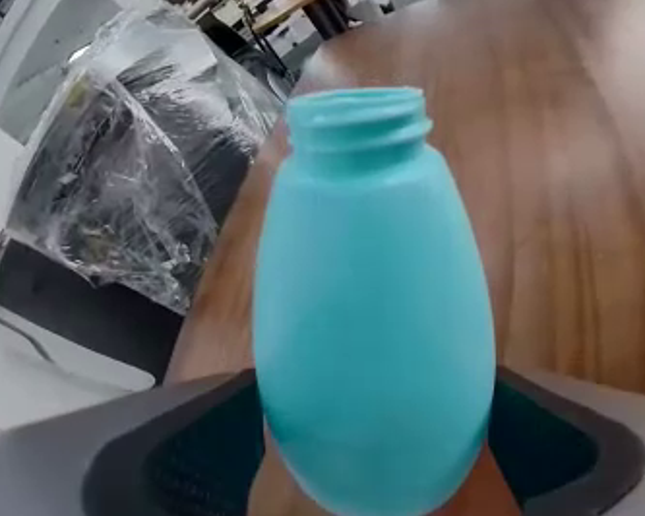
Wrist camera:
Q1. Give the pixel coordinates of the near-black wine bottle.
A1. I don't see a near-black wine bottle.

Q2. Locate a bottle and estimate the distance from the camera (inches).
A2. column 368, row 305, 2 inches

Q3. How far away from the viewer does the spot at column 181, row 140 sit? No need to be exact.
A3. I'd say 19 inches.

